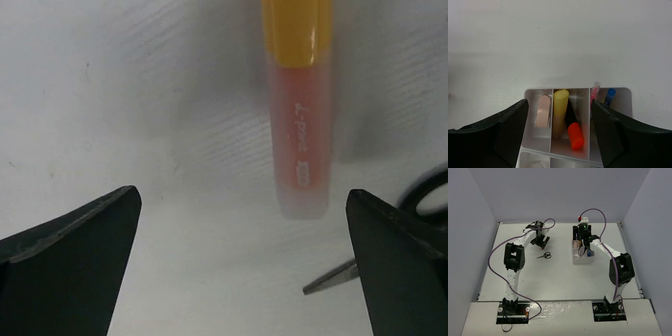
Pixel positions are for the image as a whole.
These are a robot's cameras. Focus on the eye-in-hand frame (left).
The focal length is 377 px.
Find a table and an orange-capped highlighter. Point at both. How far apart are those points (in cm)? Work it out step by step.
Table: pixel (70, 59), depth ≈ 15.3 cm
Orange-capped highlighter: pixel (294, 70), depth ≈ 13.1 cm
Difference across the image ≈ 9.1 cm
Depth difference = 15.3 - 13.1 = 2.2 cm
Total distance = √(difference across the image² + depth difference²) = √(9.1² + 2.2²) = 9.4 cm
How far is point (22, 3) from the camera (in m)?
0.143
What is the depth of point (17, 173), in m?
0.189
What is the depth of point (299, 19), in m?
0.122
